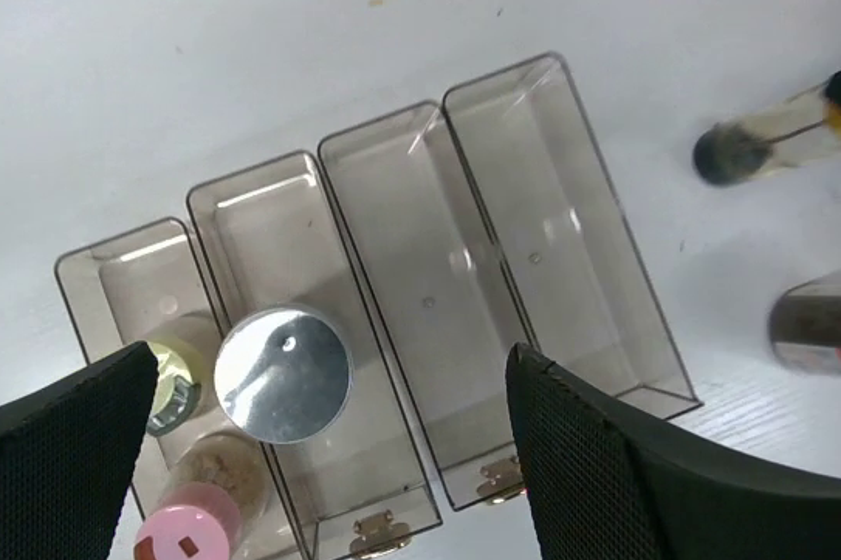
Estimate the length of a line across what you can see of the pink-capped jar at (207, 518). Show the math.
True size ≈ 4.6 cm
Edges: (165, 492), (242, 540)
Size in the image = sqrt((242 - 165)^2 + (540 - 492)^2) = 91 px
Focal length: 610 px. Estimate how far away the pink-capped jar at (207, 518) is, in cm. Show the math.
Depth = focal length * true size / size in the image = 610 * 4.6 / 91 = 30.8 cm
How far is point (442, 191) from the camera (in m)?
0.410
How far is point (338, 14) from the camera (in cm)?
41.0
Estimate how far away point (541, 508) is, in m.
0.117
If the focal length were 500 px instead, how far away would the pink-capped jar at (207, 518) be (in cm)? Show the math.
Depth = focal length * true size / size in the image = 500 * 4.6 / 91 = 25.3 cm
